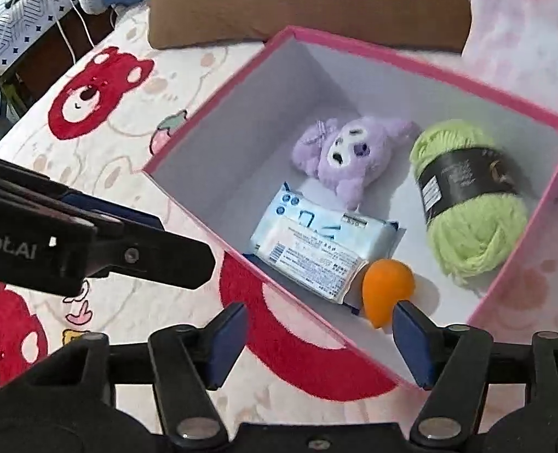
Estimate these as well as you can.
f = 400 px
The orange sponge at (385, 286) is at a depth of 12 inches.
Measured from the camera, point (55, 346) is 16 inches away.
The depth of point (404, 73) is 12 inches.
